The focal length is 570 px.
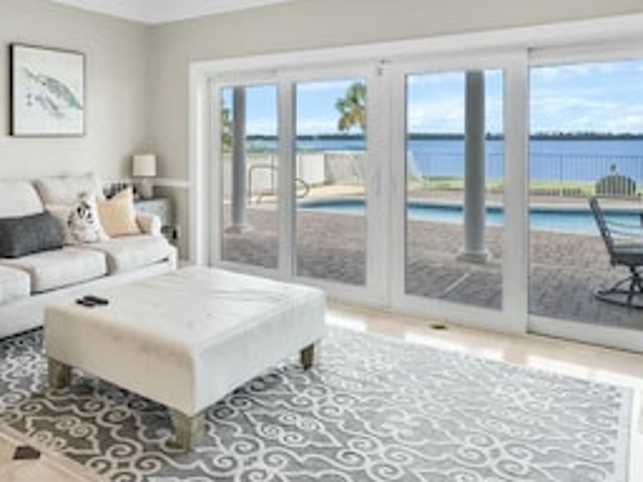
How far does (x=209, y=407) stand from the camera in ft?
9.08

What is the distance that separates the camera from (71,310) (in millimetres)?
2746

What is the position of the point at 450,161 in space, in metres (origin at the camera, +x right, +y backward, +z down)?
(0.87, -4.35, -0.62)

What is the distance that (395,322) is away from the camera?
14.5 feet

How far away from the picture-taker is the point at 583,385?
3.55m

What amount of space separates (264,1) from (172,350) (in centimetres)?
341

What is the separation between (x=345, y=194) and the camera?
479cm

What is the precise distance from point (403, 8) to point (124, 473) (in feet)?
11.7

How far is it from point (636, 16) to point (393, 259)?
2.22 metres

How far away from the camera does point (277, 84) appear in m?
4.90

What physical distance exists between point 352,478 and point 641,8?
3.15 metres

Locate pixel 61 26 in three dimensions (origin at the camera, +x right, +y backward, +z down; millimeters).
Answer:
(-2319, -4436, -1902)

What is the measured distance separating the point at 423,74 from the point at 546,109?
0.84 m

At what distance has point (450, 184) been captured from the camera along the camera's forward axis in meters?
4.40

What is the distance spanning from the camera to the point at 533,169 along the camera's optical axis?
4148 mm

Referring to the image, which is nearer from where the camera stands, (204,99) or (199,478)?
(199,478)

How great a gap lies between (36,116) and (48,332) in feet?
7.86

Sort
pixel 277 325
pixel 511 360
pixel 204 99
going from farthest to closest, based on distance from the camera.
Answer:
pixel 204 99
pixel 511 360
pixel 277 325

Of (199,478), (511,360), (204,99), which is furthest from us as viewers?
(204,99)

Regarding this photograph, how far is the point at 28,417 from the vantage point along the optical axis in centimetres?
263

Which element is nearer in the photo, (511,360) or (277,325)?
(277,325)

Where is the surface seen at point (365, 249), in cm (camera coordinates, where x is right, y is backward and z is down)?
(28, -474, 3)

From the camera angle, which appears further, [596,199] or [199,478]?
[596,199]
